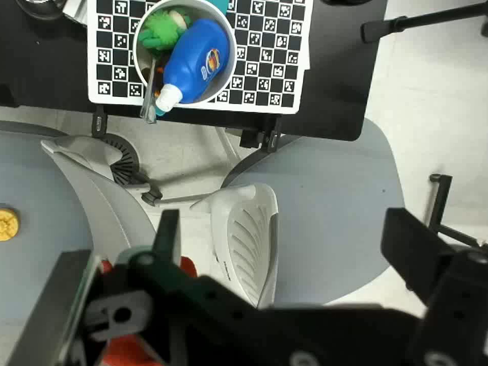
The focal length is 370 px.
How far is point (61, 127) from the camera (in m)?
1.22
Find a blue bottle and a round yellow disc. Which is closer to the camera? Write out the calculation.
Blue bottle: at (200, 52), depth ≈ 42.6 cm
Round yellow disc: at (1, 219), depth ≈ 82.4 cm
Comparison: 42.6 < 82.4
Closer to the camera: blue bottle
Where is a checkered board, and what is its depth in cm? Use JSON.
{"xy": [270, 22], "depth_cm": 49.8}
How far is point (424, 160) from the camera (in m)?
1.59
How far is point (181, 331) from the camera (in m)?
0.10
